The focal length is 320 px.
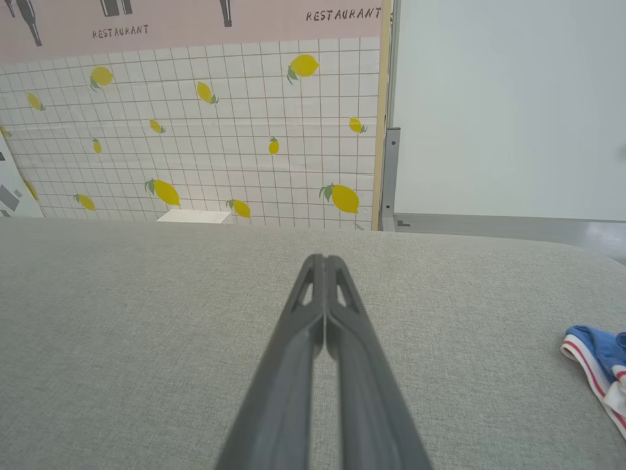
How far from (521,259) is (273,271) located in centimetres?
29.9

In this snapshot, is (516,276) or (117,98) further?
(117,98)

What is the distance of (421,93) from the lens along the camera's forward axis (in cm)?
94.9

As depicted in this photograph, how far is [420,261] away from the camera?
38.7cm

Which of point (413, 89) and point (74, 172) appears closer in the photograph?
point (413, 89)

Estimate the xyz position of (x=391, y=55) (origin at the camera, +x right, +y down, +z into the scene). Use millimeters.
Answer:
(206, -471, 838)

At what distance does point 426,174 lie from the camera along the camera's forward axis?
1.06 m

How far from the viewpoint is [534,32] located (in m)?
0.83

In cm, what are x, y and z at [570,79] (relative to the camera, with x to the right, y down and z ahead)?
(70.8, -42.8, 86.1)

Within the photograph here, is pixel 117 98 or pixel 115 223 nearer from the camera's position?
pixel 115 223

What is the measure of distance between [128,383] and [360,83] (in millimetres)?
799

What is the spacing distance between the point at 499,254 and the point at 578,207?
89.0 centimetres

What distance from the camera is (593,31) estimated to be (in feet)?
2.62

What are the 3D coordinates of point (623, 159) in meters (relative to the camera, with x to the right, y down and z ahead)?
(0.927, -0.226, 0.931)

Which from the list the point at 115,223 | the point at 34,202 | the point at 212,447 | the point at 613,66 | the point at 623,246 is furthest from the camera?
the point at 34,202

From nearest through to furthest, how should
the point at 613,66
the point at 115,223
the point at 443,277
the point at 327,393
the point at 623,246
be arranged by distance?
the point at 327,393
the point at 443,277
the point at 115,223
the point at 613,66
the point at 623,246

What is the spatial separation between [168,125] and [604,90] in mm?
1244

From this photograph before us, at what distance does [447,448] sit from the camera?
20.2 centimetres

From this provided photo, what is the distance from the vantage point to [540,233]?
3.568 ft

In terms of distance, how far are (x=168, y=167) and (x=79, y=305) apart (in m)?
0.79

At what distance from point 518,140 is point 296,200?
27.32 inches

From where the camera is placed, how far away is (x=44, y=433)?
218mm

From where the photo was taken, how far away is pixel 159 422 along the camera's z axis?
223 mm
